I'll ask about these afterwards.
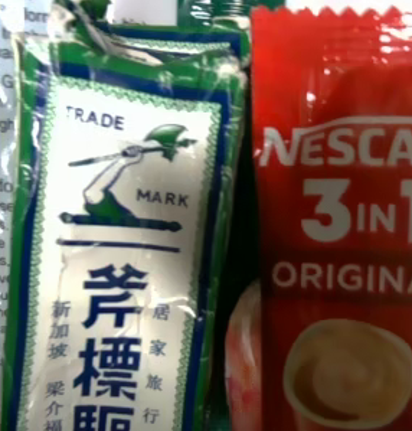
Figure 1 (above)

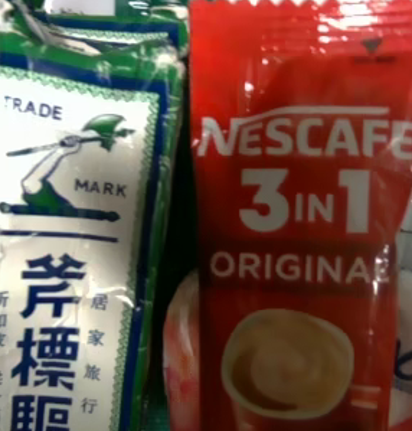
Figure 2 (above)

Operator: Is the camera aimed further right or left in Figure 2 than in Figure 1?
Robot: Right.
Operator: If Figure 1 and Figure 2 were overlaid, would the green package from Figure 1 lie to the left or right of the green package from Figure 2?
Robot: Right.
